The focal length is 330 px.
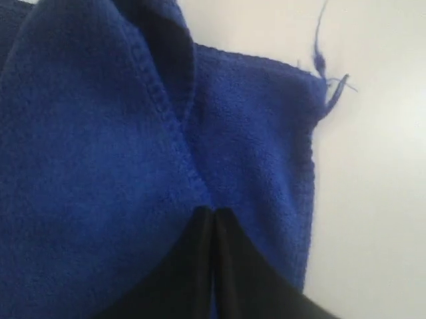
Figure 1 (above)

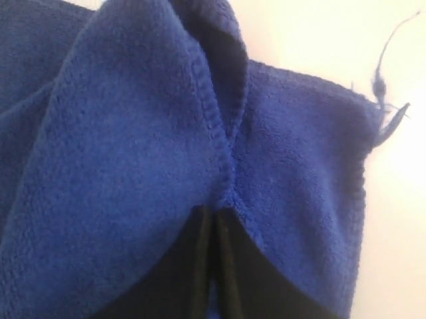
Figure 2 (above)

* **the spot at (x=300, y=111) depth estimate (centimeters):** 15
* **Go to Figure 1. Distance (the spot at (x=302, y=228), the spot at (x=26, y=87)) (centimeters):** 12
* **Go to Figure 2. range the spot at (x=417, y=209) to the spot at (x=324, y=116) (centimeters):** 5
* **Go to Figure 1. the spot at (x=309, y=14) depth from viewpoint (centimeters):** 17
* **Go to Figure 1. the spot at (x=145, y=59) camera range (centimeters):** 13
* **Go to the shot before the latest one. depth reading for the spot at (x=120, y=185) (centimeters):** 13
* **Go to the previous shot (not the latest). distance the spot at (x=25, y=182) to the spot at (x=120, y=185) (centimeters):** 3
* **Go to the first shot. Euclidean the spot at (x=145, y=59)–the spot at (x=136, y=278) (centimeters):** 8
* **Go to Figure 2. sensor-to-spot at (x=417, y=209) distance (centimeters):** 14
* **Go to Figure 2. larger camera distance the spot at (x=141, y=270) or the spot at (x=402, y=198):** spot at (x=402, y=198)
